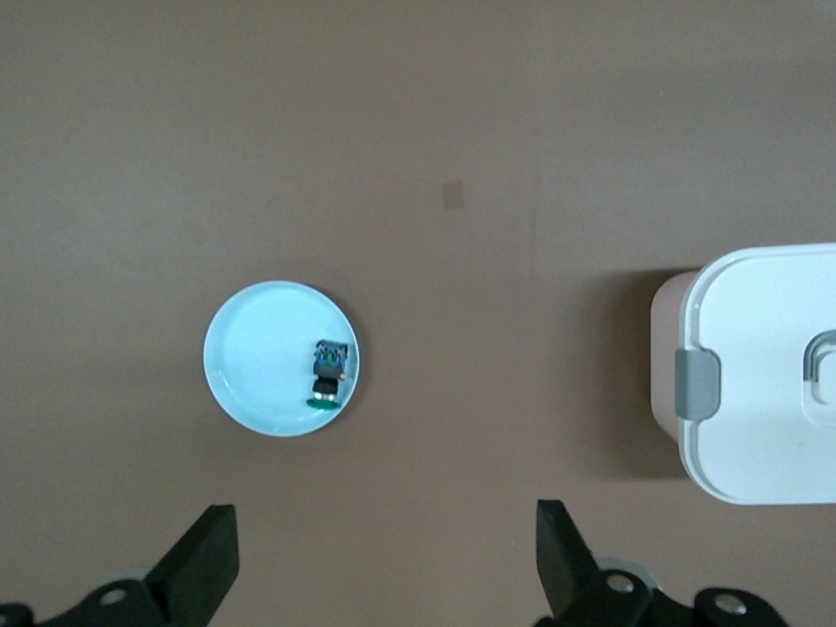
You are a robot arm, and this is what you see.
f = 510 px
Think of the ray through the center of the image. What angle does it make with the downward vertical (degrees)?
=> 5°.
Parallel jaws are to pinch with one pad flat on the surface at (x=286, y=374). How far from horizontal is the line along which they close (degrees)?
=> 89°.
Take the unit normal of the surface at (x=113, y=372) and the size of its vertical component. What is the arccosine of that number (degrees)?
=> 0°.
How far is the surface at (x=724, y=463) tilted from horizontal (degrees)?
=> 4°.
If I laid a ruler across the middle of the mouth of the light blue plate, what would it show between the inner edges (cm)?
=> 17.4 centimeters.
